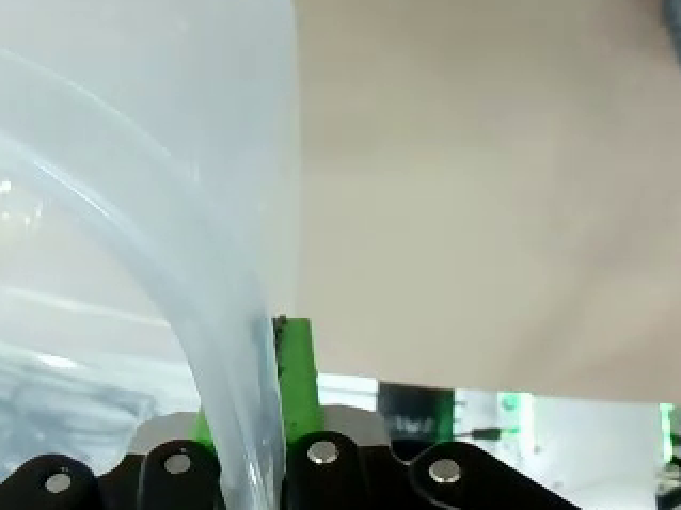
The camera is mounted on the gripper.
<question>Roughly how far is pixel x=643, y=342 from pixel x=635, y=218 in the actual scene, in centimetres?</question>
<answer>11.0 cm</answer>
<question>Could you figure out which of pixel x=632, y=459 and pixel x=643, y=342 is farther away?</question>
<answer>pixel x=632, y=459</answer>
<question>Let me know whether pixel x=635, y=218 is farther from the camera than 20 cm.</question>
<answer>yep</answer>
